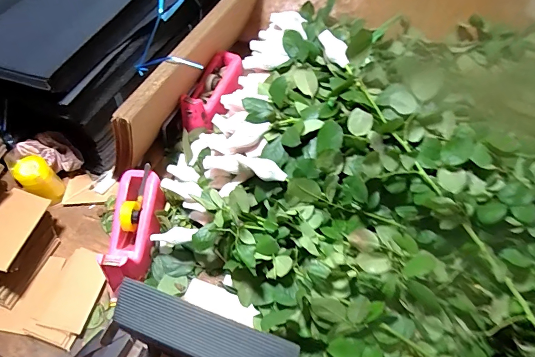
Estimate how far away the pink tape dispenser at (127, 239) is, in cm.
61.1
